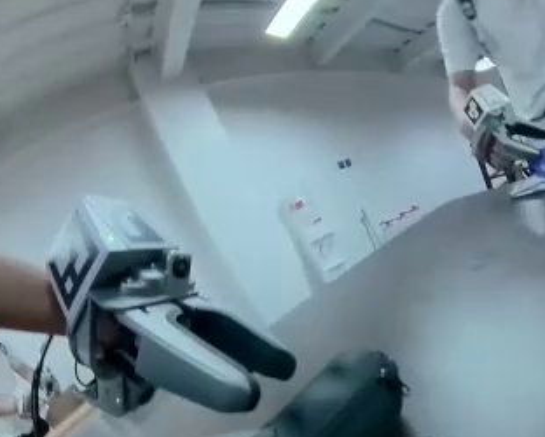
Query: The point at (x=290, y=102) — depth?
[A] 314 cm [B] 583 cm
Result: A
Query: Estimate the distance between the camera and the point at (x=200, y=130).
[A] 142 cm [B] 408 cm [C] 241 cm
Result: C
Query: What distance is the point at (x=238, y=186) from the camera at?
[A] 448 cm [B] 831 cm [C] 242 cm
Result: C
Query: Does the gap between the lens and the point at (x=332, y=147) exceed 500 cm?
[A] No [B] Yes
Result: A
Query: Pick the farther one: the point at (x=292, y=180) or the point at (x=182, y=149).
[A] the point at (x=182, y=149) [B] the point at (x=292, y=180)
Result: B
